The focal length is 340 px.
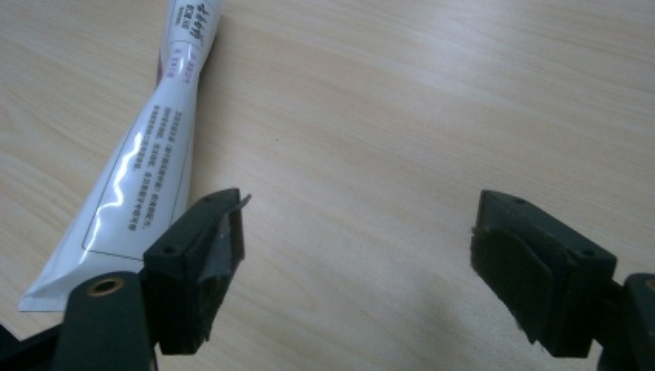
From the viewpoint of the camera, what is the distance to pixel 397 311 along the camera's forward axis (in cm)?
12.6

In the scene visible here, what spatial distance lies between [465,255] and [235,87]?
0.483 ft

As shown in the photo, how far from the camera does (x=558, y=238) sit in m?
0.067

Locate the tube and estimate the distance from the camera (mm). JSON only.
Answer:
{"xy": [145, 163], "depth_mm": 127}

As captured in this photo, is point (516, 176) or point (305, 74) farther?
point (305, 74)

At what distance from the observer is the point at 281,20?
0.219 metres

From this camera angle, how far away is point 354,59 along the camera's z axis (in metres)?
0.197

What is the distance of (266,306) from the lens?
5.09 inches

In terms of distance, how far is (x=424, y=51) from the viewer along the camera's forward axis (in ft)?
0.645

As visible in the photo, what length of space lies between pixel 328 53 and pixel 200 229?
159 millimetres

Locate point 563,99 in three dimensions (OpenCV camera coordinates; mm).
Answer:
(123, -44, 173)

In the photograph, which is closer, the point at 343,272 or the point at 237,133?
the point at 343,272

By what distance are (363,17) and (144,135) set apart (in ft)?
0.508

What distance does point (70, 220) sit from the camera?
0.152m

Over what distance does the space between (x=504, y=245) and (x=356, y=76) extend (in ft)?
0.440

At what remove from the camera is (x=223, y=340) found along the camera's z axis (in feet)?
0.406

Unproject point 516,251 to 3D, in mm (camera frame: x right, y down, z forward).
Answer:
(44, 15, 77)

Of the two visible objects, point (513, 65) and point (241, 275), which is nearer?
point (241, 275)
